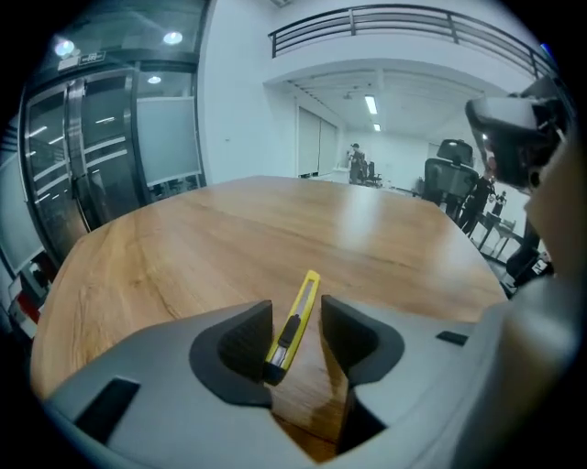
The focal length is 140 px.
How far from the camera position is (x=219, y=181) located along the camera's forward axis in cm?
184.6

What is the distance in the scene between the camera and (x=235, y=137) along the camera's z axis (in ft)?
5.811

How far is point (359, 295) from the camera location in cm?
11.6

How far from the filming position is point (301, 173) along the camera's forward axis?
363.7cm

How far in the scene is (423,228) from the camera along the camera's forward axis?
0.231 metres

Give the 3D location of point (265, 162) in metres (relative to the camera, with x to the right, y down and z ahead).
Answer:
(-0.567, -1.325, 2.434)

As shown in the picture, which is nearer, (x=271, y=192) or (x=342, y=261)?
(x=342, y=261)

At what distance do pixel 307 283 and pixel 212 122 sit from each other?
230.0 centimetres

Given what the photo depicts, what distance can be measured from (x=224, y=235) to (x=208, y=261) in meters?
0.063

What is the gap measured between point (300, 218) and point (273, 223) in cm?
5.3

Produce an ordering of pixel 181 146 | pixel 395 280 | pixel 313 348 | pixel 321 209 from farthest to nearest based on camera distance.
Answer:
pixel 181 146 → pixel 321 209 → pixel 395 280 → pixel 313 348

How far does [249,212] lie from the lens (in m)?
0.298

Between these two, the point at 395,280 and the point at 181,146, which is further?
the point at 181,146

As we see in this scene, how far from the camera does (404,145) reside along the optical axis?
12.744 feet

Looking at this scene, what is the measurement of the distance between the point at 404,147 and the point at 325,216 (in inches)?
249.17

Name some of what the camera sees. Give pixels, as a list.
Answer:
- knife [300, 315]

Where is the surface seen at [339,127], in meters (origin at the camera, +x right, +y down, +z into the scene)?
(1.746, -4.121, 4.548)

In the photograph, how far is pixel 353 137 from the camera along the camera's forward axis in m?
4.749
